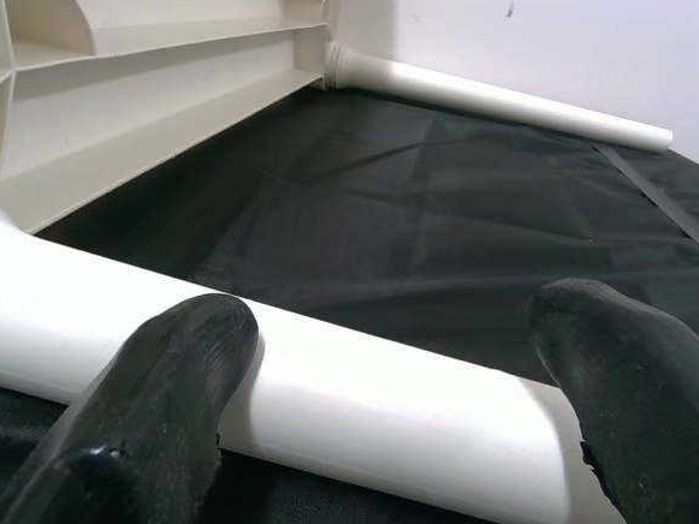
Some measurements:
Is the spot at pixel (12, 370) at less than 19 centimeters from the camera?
Yes
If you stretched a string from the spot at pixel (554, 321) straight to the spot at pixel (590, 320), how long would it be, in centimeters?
1.2 centimeters
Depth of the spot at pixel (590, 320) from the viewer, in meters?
0.081 meters
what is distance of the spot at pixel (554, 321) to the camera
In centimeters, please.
9.3 centimeters
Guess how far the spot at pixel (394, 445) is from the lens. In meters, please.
0.102 meters
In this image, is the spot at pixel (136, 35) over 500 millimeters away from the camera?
No
